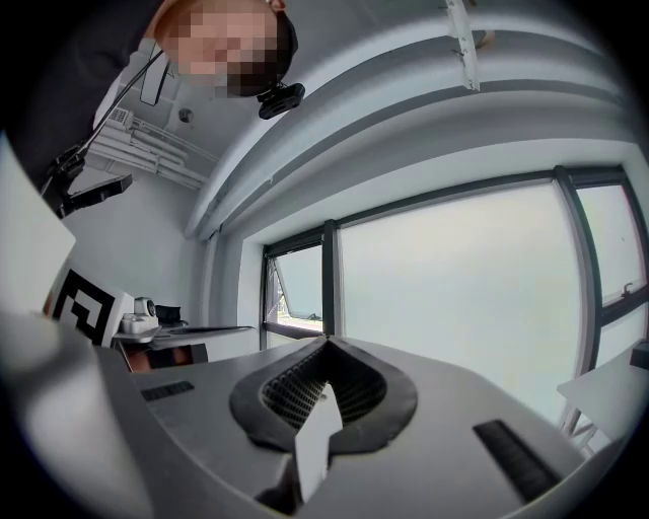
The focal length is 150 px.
Estimate the distance from the camera to the spot at pixel [240, 208]. Measure in centimetres. Number only.
=> 138.2
How far back from the lens is the spot at pixel [354, 207]? Measure in centimetres. Number only.
=> 96.7
For this image, determine the depth of the spot at pixel [201, 271]. Measure in centimetres. Number only.
=> 186.0
Okay, the spot at pixel [374, 204] versus the spot at pixel [206, 142]: which one's closer to the camera?
=> spot at pixel [374, 204]
At what distance from the camera does the spot at pixel [210, 180] appear? Measure in centimetres. Number only.
=> 89.1
From the camera, how far is the spot at pixel [344, 316]? Measure in centimetres. Number only.
=> 102.8
